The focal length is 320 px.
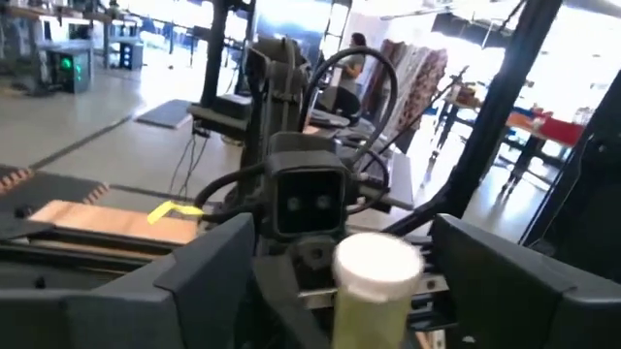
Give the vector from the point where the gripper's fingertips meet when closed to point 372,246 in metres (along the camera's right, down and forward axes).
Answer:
(0.009, 0.003, -0.009)

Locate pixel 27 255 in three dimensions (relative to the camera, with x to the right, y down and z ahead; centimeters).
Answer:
(-45.9, 12.5, 50.0)

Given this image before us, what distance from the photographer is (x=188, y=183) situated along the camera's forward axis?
253.4 cm

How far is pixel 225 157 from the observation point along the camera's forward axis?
317.5 centimetres

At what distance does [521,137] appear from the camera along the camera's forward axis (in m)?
3.69

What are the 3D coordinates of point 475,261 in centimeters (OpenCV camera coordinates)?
(4.2, 2.2, 8.1)

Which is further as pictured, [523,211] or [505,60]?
[523,211]

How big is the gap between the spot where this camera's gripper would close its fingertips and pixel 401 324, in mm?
34

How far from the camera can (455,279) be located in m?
0.09

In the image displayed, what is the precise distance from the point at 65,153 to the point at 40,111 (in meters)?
1.03

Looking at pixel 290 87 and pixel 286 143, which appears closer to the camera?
pixel 286 143

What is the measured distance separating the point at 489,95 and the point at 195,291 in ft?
1.77

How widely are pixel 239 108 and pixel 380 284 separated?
1011 mm

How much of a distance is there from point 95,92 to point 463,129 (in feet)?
16.53

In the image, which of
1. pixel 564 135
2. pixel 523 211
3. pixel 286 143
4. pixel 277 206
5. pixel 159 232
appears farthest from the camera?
pixel 523 211

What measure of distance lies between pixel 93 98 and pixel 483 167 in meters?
4.49

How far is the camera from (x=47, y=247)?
20.20 inches

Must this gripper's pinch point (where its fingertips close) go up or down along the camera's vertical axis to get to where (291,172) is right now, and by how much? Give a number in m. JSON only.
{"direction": "up", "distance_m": 0.022}

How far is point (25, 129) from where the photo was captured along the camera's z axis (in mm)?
2650

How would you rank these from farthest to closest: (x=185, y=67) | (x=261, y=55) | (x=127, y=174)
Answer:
(x=185, y=67) → (x=127, y=174) → (x=261, y=55)

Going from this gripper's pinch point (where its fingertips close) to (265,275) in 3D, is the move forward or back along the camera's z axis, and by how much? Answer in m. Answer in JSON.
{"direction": "forward", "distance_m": 0.043}

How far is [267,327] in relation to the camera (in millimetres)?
146

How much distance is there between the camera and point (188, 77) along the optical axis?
5055 millimetres

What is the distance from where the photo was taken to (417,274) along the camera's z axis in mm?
91

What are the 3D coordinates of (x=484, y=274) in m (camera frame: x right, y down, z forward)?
(0.043, 0.024, 0.078)

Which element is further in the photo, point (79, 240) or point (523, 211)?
point (523, 211)

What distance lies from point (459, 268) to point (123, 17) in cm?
573.4
